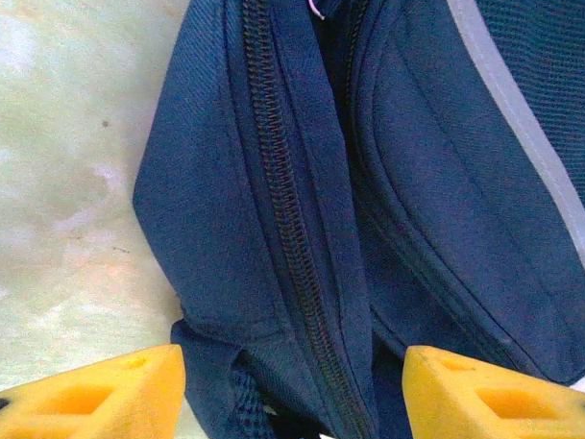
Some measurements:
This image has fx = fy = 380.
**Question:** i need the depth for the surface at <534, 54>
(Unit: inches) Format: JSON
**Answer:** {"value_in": 5.3}

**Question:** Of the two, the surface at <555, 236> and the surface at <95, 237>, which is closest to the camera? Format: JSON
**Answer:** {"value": "surface at <95, 237>"}

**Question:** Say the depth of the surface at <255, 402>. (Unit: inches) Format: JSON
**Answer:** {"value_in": 4.4}

